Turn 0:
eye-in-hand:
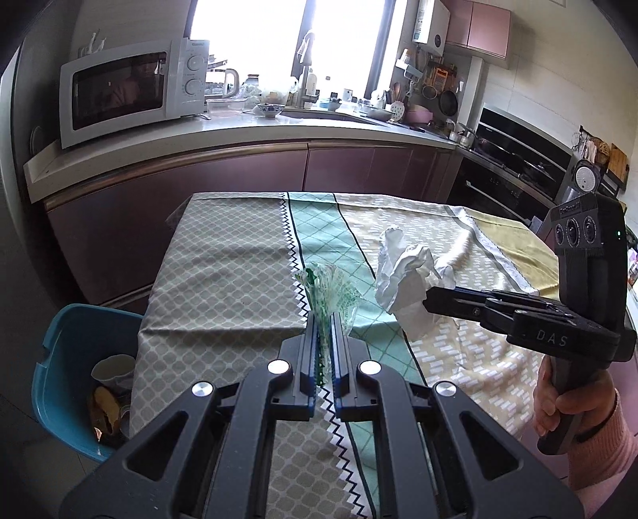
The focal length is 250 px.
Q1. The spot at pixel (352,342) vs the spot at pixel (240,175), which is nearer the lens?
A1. The spot at pixel (352,342)

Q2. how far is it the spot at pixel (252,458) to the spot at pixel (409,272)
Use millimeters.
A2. Roughly 138 mm

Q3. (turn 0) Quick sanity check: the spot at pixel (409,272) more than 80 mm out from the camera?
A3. Yes

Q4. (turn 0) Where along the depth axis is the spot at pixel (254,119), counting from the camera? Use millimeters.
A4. Roughly 607 mm

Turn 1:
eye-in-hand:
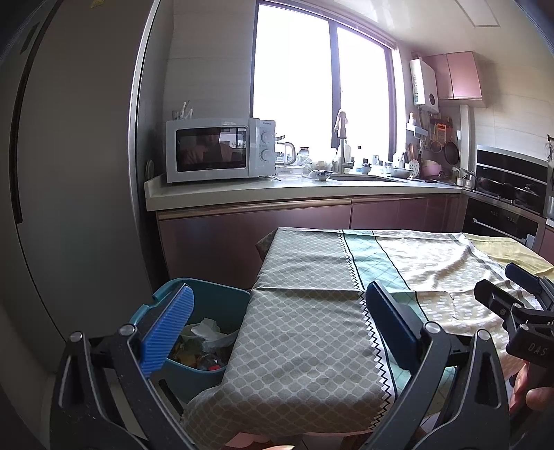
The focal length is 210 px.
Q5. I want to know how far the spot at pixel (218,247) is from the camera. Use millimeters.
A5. Roughly 675 mm

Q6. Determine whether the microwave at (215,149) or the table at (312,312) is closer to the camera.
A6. The table

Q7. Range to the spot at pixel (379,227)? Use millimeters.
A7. Roughly 945 mm

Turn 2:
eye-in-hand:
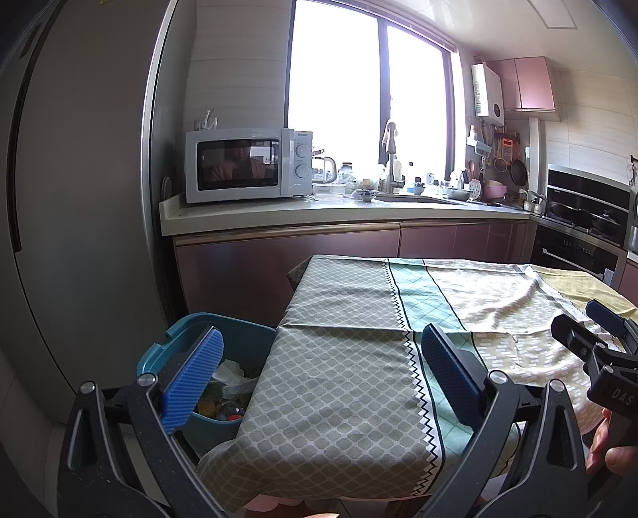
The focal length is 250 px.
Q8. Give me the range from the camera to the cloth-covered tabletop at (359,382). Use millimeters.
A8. Roughly 216 mm

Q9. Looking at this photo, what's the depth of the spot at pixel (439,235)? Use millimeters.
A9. Roughly 922 mm

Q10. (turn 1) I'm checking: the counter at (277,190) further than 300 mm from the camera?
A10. Yes

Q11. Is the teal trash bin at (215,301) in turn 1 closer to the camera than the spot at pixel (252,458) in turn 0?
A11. No

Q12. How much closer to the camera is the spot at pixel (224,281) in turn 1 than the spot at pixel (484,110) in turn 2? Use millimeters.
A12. 722 mm

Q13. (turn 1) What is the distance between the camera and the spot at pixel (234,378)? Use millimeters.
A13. Roughly 159 mm

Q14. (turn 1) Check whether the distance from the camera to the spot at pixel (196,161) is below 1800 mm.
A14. Yes

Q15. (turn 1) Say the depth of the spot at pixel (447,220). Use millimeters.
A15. Roughly 1331 mm

